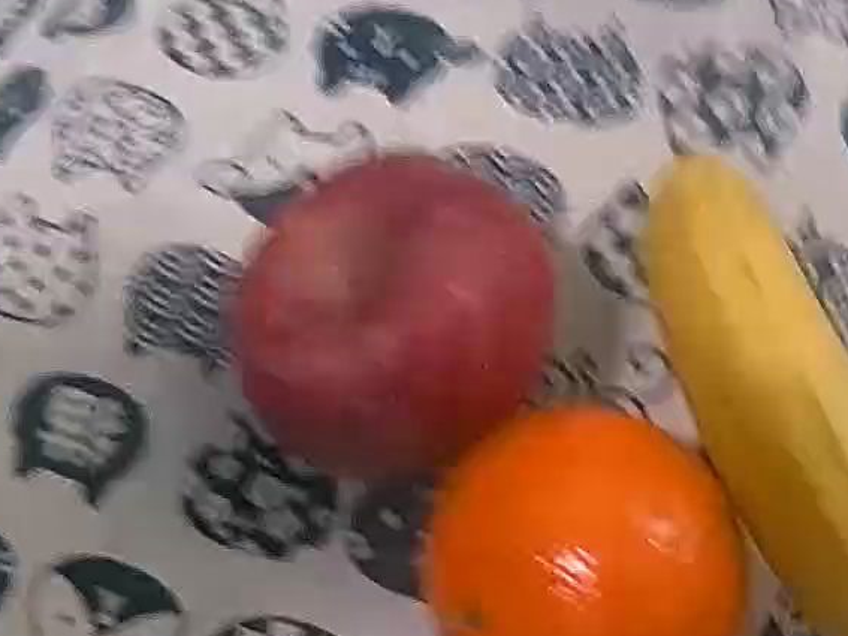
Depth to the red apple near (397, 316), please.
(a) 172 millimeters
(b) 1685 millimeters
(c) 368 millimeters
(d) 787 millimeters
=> a
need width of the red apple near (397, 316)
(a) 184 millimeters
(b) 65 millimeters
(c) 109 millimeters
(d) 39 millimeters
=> b
